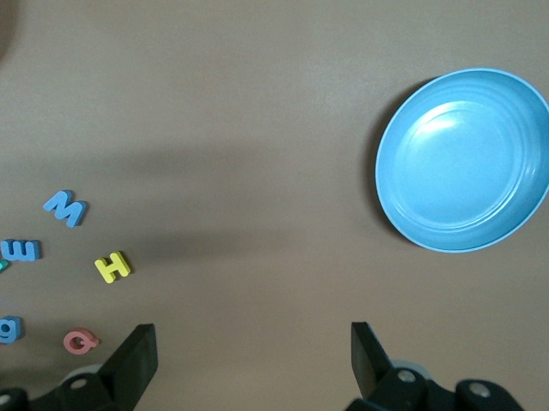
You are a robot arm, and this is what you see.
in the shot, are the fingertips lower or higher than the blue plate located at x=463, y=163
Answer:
lower
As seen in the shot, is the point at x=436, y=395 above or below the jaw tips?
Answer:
below
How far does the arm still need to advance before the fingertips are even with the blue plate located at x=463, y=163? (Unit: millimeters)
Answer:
219 mm
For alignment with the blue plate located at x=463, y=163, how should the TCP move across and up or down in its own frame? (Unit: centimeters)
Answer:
right 22.5 cm, up 8.4 cm
